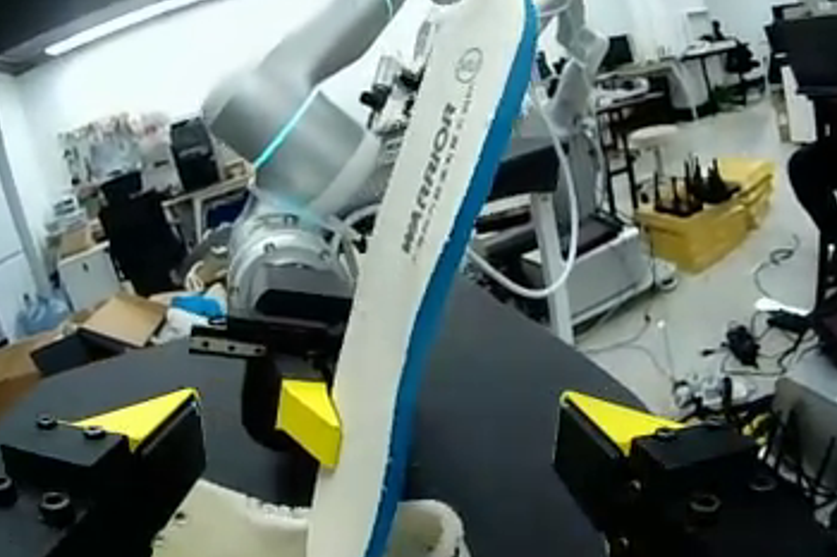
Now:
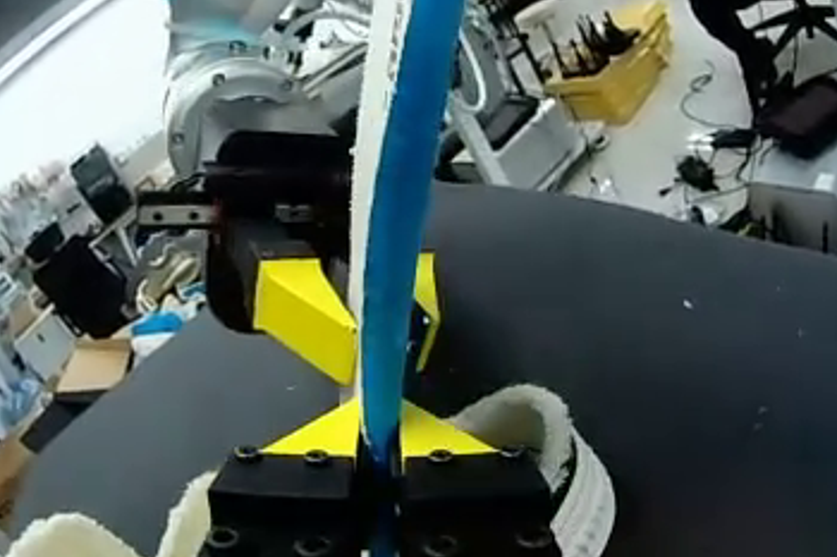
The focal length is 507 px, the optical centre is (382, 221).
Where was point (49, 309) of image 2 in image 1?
[102, 245]
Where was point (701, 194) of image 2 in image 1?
[739, 367]
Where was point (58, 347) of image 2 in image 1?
[98, 284]
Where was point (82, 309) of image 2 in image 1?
[134, 259]
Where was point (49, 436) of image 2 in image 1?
[59, 366]
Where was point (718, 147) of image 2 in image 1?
[773, 325]
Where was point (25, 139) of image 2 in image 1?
[138, 82]
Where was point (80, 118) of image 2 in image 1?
[197, 81]
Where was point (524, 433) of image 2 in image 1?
[426, 537]
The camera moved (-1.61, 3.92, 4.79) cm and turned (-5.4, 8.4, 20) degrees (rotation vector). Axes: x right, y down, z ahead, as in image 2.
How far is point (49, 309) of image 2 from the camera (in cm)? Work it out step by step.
Match in image 1: (102, 245)
Lens distortion: too large to triangulate
Estimated depth ≈ 320.4 cm
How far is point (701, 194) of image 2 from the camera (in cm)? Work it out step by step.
Match in image 1: (739, 367)
Lens distortion: too large to triangulate
Estimated depth ≈ 135.4 cm
